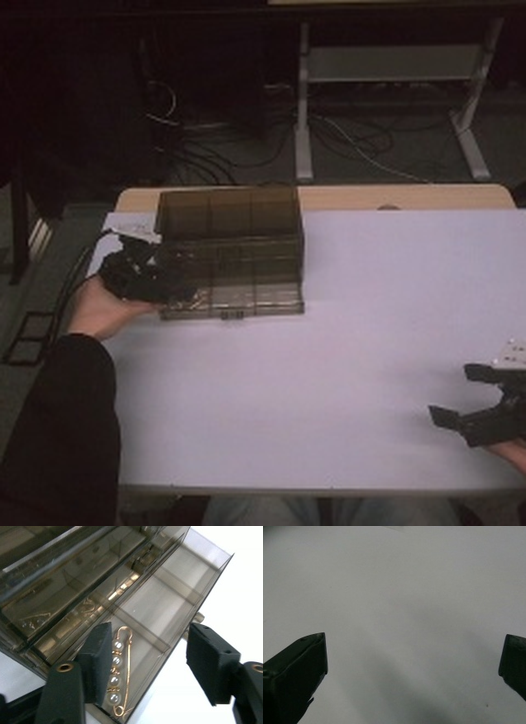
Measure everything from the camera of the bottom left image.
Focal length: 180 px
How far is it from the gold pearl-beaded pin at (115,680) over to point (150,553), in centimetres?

Estimated: 11.4 centimetres.

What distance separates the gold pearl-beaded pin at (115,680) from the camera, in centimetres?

15.6 centimetres, roughly.

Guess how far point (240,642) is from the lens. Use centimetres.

About 19.7 centimetres from the camera.

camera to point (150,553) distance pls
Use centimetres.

Somewhere near 15.2 centimetres.

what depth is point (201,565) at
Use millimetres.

I'd say 235 millimetres.

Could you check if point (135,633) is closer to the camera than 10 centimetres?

no

